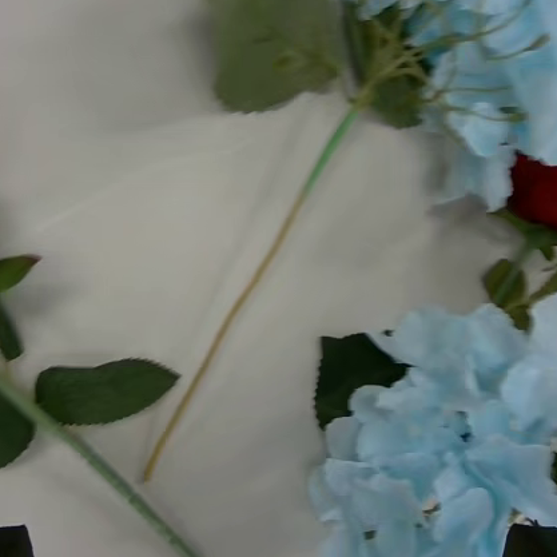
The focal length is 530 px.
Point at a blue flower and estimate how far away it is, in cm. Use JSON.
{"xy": [420, 500], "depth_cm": 21.2}
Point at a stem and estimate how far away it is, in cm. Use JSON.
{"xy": [158, 524], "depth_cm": 24.2}
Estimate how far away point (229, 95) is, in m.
0.235
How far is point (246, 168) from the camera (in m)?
0.250
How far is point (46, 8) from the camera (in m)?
0.208
